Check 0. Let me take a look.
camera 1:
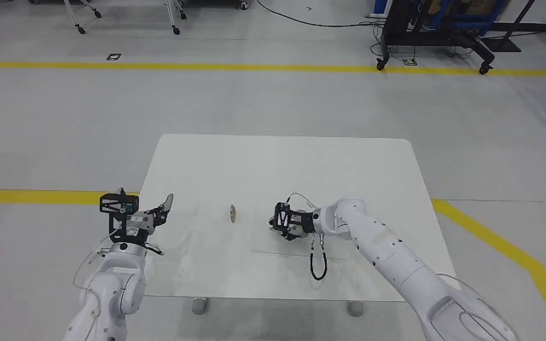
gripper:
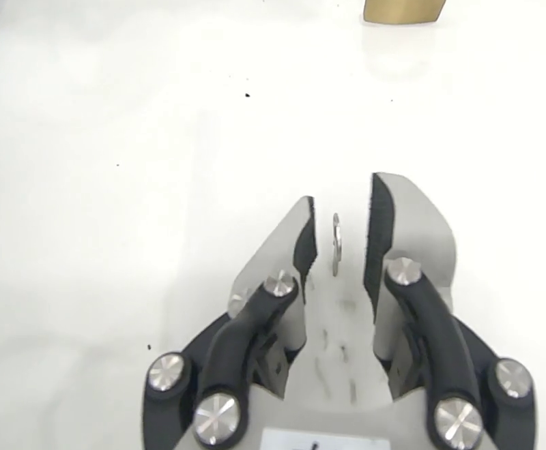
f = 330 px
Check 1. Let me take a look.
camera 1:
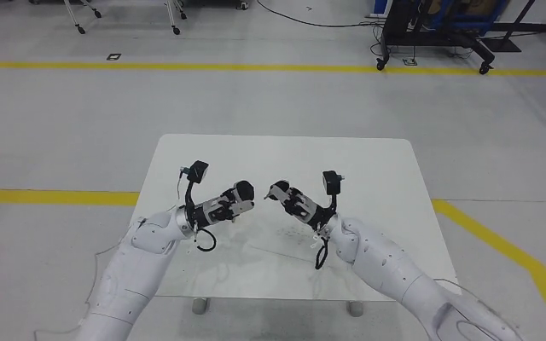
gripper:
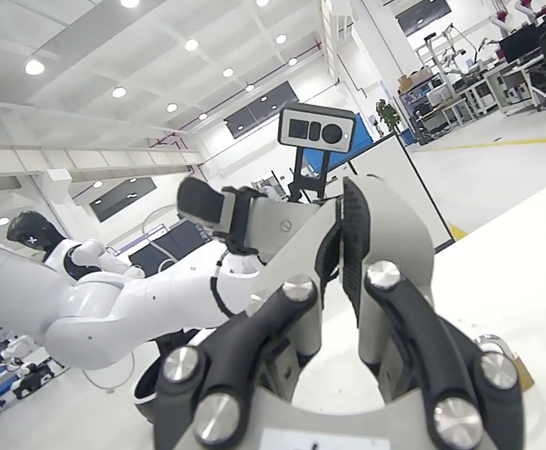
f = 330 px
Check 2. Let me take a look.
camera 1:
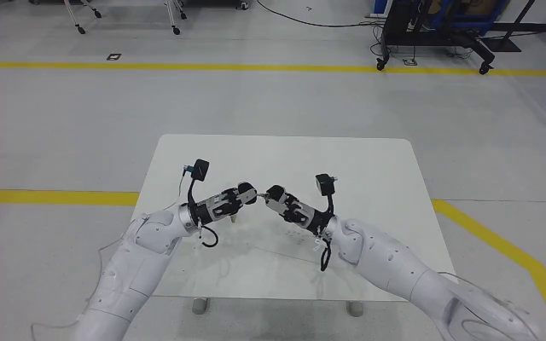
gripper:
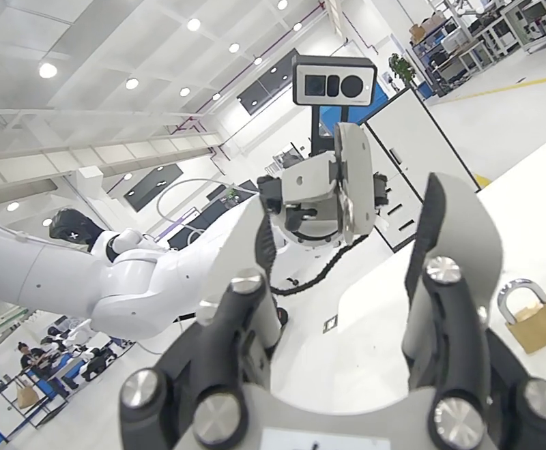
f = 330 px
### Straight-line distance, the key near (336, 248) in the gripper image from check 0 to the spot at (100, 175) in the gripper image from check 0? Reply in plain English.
About 0.127 metres, straight-line.

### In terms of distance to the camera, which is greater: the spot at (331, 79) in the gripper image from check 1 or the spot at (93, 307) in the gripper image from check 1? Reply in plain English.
The spot at (331, 79) in the gripper image from check 1 is further.

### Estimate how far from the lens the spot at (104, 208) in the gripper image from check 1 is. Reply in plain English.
It's 6.923 metres away.

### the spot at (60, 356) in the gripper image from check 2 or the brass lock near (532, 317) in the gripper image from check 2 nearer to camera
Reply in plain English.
That would be the brass lock near (532, 317) in the gripper image from check 2.

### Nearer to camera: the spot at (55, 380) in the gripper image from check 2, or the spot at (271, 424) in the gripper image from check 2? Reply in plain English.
The spot at (271, 424) in the gripper image from check 2 is closest.

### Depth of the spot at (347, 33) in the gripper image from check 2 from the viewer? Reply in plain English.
It's roughly 6.030 metres from the lens.

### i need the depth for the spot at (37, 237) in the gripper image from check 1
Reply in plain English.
The depth is 1.864 metres.

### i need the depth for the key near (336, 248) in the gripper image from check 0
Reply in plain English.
0.148 metres from the camera.

